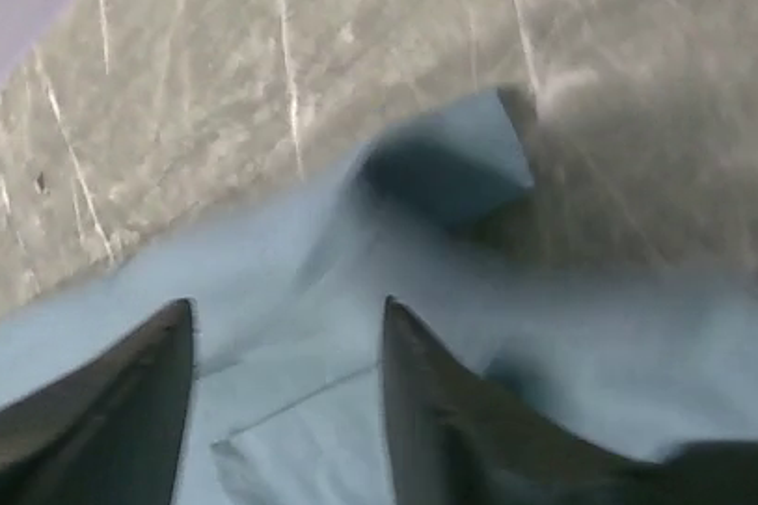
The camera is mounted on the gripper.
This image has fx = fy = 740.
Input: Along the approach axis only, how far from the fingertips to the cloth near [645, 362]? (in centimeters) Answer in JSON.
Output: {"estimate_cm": 3.8}
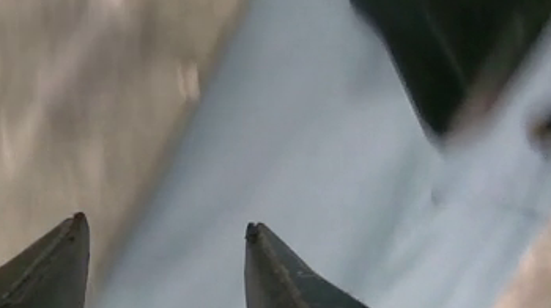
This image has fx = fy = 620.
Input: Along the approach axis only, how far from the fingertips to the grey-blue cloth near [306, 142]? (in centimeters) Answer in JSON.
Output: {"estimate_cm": 9.2}
